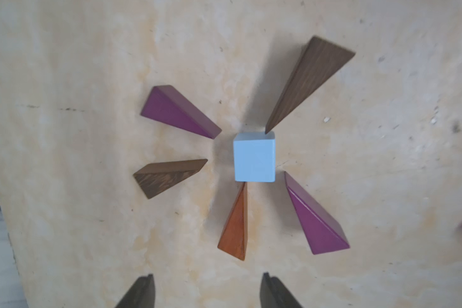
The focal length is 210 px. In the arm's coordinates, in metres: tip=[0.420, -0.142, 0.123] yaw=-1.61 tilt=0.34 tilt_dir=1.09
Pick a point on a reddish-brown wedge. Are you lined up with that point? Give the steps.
Reddish-brown wedge: at (236, 225)
Going straight down, the gripper lands at: (234, 192)
Error right in the image: about 0.003 m
Error up in the image: about -0.024 m
Image right, in the arm's axes = (cos(yaw), sin(yaw)) = (cos(-1.61), sin(-1.61)) = (-0.039, -0.999)
Image up, in the arm's axes = (-sin(yaw), cos(yaw)) = (0.999, -0.039)
Move = error right * image right + error up * image up = 0.003 * (-0.039, -0.999) + (-0.024) * (0.999, -0.039) = (-0.024, -0.002) m
Target = tip + move = (0.420, -0.142) + (-0.024, -0.002) = (0.396, -0.144) m
Distance to move = sqrt((-0.024)^2 + (-0.002)^2) = 0.024 m
Lined up (within 0.02 m)? 0.024 >= 0.02, so no
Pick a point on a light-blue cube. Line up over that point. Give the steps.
Light-blue cube: at (254, 157)
Going straight down, the gripper lands at: (234, 192)
Error right in the image: about 0.014 m
Error up in the image: about 0.034 m
Image right, in the arm's axes = (cos(yaw), sin(yaw)) = (cos(-1.61), sin(-1.61)) = (-0.039, -0.999)
Image up, in the arm's axes = (-sin(yaw), cos(yaw)) = (0.999, -0.039)
Move = error right * image right + error up * image up = 0.014 * (-0.039, -0.999) + 0.034 * (0.999, -0.039) = (0.033, -0.015) m
Target = tip + move = (0.420, -0.142) + (0.033, -0.015) = (0.453, -0.157) m
Distance to move = sqrt(0.033^2 + (-0.015)^2) = 0.036 m
Already lined up (within 0.02 m)? 0.036 >= 0.02, so no
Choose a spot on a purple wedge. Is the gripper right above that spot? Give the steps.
Purple wedge: at (318, 218)
Going straight down, the gripper lands at: (234, 192)
Error right in the image: about 0.061 m
Error up in the image: about -0.007 m
Image right, in the arm's axes = (cos(yaw), sin(yaw)) = (cos(-1.61), sin(-1.61)) = (-0.039, -0.999)
Image up, in the arm's axes = (-sin(yaw), cos(yaw)) = (0.999, -0.039)
Move = error right * image right + error up * image up = 0.061 * (-0.039, -0.999) + (-0.007) * (0.999, -0.039) = (-0.009, -0.061) m
Target = tip + move = (0.420, -0.142) + (-0.009, -0.061) = (0.411, -0.203) m
Distance to move = sqrt((-0.009)^2 + (-0.061)^2) = 0.062 m
Lined up (within 0.02 m)? 0.062 >= 0.02, so no
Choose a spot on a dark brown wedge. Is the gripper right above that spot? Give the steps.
Dark brown wedge: at (308, 80)
Going straight down, the gripper lands at: (234, 192)
Error right in the image: about 0.042 m
Error up in the image: about 0.082 m
Image right, in the arm's axes = (cos(yaw), sin(yaw)) = (cos(-1.61), sin(-1.61)) = (-0.039, -0.999)
Image up, in the arm's axes = (-sin(yaw), cos(yaw)) = (0.999, -0.039)
Move = error right * image right + error up * image up = 0.042 * (-0.039, -0.999) + 0.082 * (0.999, -0.039) = (0.080, -0.045) m
Target = tip + move = (0.420, -0.142) + (0.080, -0.045) = (0.500, -0.187) m
Distance to move = sqrt(0.080^2 + (-0.045)^2) = 0.092 m
Lined up (within 0.02 m)? 0.092 >= 0.02, so no
